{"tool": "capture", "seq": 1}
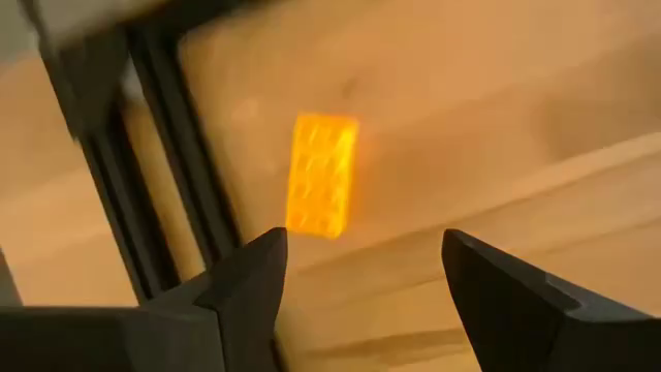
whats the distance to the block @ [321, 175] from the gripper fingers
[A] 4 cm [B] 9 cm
[B] 9 cm
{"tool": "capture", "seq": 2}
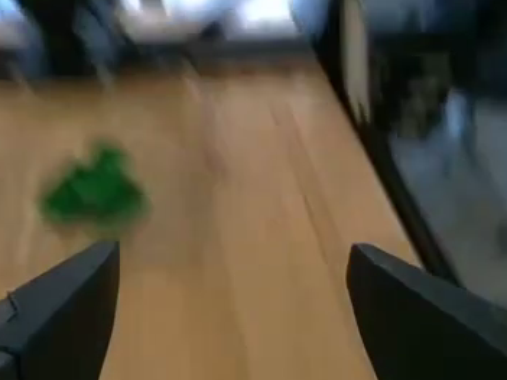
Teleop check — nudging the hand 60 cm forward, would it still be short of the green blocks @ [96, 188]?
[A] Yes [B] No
[B] No
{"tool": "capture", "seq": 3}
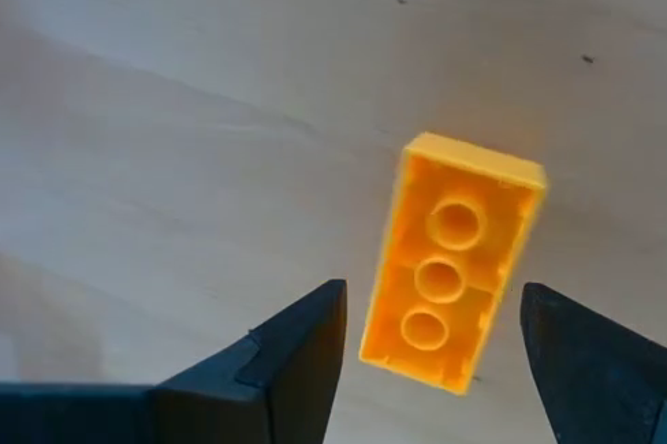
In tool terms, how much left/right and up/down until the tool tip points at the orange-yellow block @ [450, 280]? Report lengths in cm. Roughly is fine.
0 cm right and 1 cm up
